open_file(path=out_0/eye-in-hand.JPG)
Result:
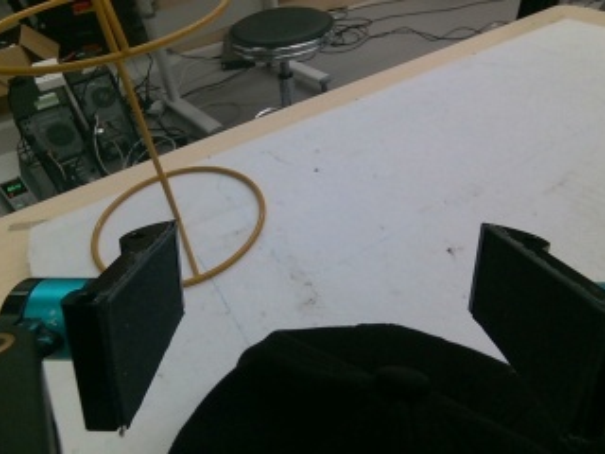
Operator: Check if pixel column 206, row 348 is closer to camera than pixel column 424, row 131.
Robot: Yes
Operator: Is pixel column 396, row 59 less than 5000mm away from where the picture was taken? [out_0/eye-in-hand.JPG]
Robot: Yes
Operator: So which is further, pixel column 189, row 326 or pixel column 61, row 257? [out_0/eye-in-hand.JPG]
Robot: pixel column 61, row 257
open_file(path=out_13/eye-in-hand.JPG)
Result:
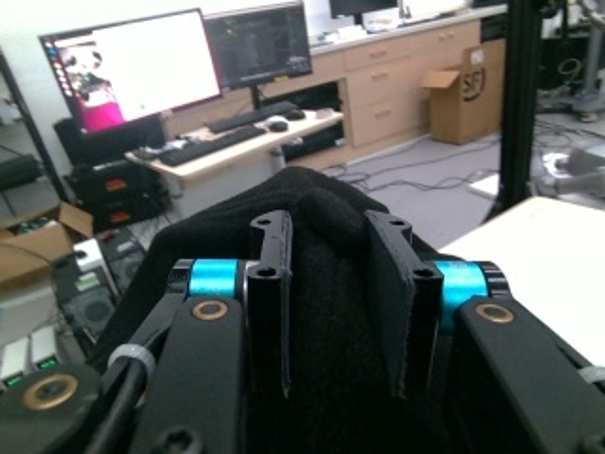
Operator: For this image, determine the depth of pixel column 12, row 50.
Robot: Roughly 2283mm from the viewpoint.
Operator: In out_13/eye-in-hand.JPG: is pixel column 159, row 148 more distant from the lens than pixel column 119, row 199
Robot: No
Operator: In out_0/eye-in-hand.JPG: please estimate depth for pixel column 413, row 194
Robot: It's roughly 374mm from the lens.
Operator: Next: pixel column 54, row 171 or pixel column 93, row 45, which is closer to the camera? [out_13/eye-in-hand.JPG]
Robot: Pixel column 93, row 45 is nearer.
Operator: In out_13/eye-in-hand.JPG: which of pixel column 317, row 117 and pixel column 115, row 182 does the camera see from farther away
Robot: Pixel column 115, row 182 sits farther back.
